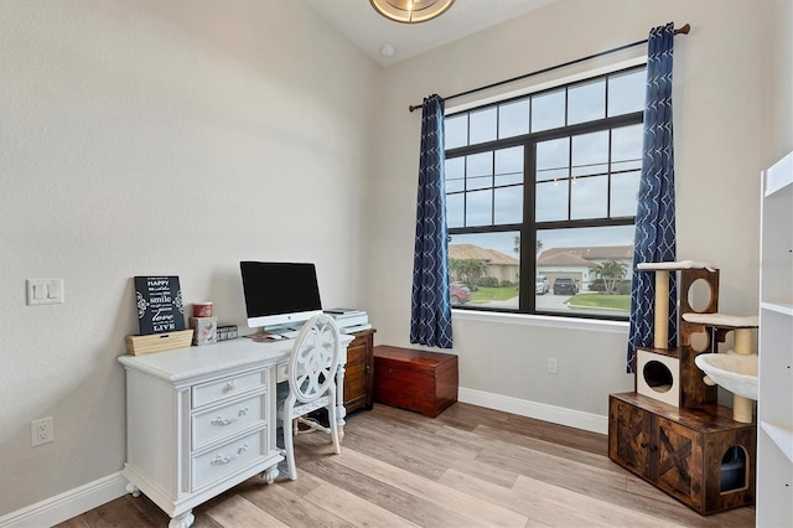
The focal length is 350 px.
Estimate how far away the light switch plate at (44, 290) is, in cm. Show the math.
Endpoints: (26, 292), (64, 292)
Real size ≈ 17.0 cm
Size in the image = 64 - 26 = 38 px
Depth = focal length · real size / size in the image = 350 · 17.0 / 38 = 156.6 cm
